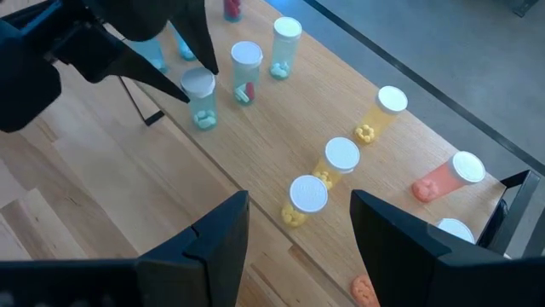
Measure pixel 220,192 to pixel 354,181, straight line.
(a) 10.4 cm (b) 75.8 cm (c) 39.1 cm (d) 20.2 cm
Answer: d
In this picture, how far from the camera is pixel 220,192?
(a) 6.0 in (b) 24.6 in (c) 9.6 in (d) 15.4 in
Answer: d
